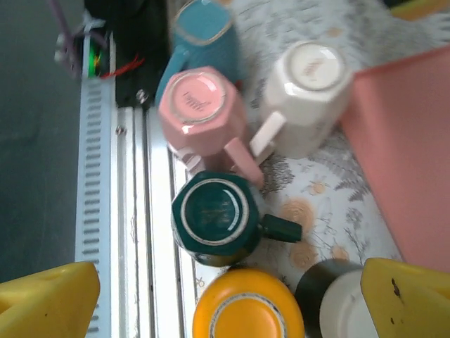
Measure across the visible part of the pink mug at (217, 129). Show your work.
Physical span ~ 7.1 cm
Opposite edges: (168, 143), (246, 122)
Span in the image = sqrt((246 - 168)**2 + (143 - 122)**2) = 81 px
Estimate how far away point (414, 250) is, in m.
0.278
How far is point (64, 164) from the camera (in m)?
0.327
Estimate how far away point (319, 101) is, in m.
0.214
